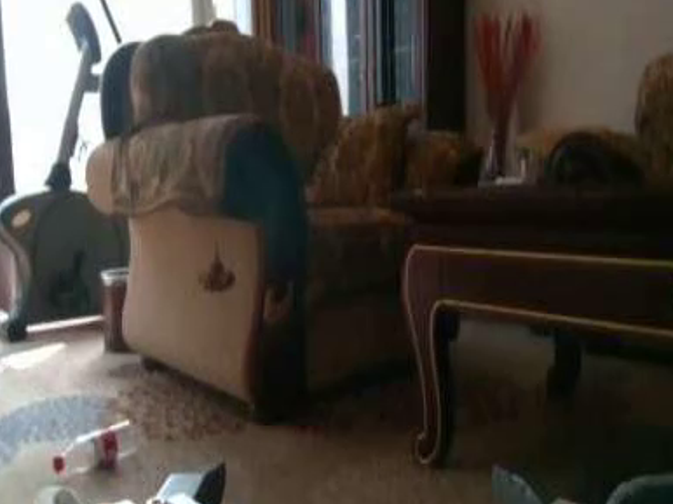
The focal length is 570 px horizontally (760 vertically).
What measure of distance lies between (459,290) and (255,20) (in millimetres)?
3551

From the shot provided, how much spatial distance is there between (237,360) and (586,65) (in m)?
2.406

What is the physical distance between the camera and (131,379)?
2041 mm

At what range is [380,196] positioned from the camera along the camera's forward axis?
2.184 metres

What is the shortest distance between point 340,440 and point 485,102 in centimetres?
243.4

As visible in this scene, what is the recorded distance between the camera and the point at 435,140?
7.342 ft

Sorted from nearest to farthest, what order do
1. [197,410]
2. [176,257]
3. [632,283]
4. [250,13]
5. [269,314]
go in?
[632,283], [269,314], [197,410], [176,257], [250,13]

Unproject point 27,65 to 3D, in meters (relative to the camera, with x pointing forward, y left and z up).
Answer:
(3.647, 1.975, 0.890)

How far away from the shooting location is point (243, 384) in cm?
161.2

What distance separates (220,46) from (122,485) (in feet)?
4.655

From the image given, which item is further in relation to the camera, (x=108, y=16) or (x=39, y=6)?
(x=39, y=6)

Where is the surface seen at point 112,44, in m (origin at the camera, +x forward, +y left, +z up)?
(3.051, 1.191, 0.824)

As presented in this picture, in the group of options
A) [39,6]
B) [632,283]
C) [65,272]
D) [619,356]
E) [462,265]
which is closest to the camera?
[632,283]

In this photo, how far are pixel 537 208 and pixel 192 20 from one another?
144.34 inches

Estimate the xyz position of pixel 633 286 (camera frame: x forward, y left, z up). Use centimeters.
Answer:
(102.8, -53.9, -4.8)

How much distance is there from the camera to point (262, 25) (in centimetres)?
442.9

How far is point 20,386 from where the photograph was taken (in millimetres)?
1982

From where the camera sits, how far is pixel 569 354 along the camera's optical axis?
1.806m

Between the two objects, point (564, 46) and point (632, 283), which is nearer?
point (632, 283)

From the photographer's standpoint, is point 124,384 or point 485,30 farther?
point 485,30

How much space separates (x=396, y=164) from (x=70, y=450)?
4.485 ft

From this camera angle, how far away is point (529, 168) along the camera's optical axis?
104.21 inches

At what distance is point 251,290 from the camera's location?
161.3 centimetres
